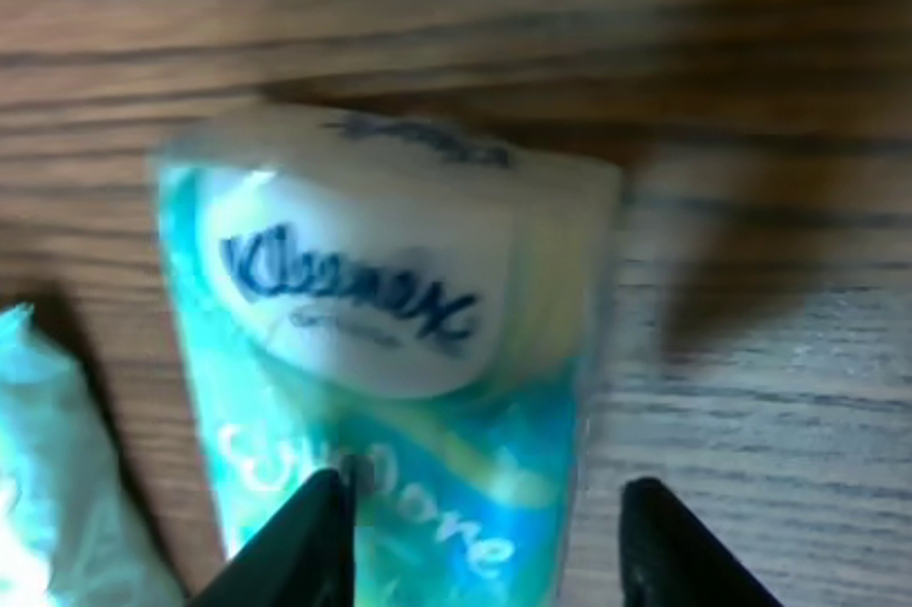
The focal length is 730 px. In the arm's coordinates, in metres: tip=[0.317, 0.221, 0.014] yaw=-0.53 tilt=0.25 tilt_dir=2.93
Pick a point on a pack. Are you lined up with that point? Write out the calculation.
Pack: at (384, 361)
Going straight down, the gripper lands at: (509, 510)
Error right in the image ≈ -0.015 m
Error up in the image ≈ 0.023 m
Image right, in the arm's axes = (cos(yaw), sin(yaw)) = (cos(-0.53), sin(-0.53)) = (0.863, -0.506)
Image up, in the arm's axes = (-sin(yaw), cos(yaw)) = (0.506, 0.863)
Move = error right × image right + error up × image up = -0.015 × (0.863, -0.506) + 0.023 × (0.506, 0.863) = (-0.001, 0.027) m
Goal = tip + move = (0.317, 0.221) + (-0.001, 0.027) = (0.316, 0.248) m
Length of the move = √((-0.001)² + 0.027²) = 0.027 m
Lined up (within 0.02 m)? 0.027 ≥ 0.02, so no
